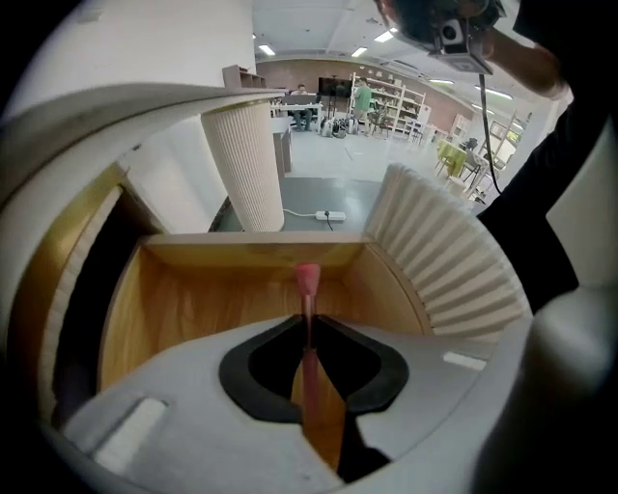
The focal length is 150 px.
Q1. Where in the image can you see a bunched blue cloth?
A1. I can't tell, because I don't see any bunched blue cloth.

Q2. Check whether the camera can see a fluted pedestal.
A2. Yes

